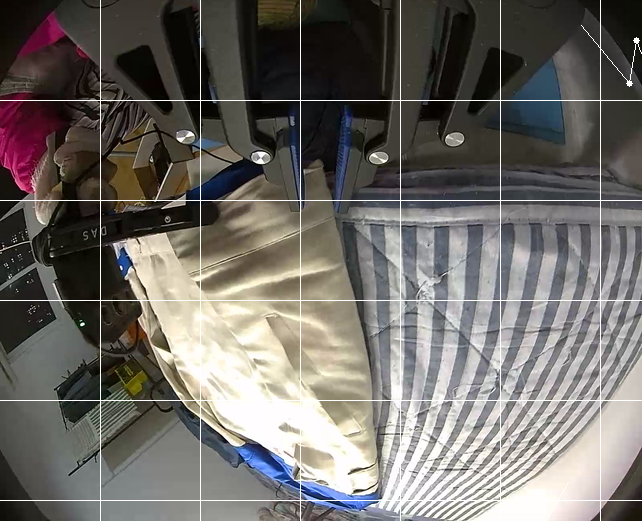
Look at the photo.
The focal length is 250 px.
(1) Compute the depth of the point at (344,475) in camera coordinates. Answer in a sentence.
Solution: It's roughly 31.2 cm from the lens.
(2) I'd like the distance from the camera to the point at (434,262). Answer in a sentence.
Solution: I'd estimate 16.1 cm.
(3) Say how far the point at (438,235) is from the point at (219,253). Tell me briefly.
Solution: Roughly 16.5 cm.
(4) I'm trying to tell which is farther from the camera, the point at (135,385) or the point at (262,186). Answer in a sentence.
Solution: The point at (135,385) is farther.
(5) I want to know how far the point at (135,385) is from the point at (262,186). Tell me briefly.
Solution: ~282.8 cm
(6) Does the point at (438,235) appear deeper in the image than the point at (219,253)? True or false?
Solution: False.
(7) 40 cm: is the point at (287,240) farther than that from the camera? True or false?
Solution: False.
